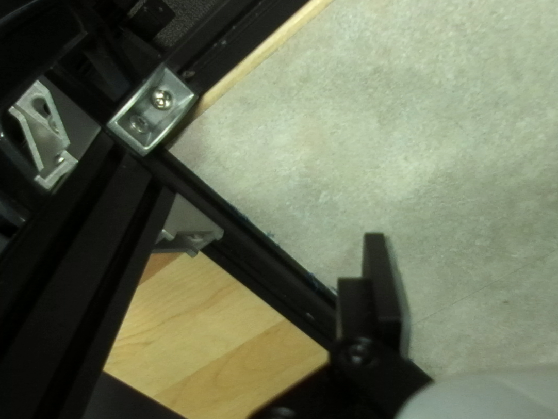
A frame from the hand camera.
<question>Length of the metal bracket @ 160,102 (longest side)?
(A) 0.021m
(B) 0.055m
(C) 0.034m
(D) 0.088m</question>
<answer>C</answer>
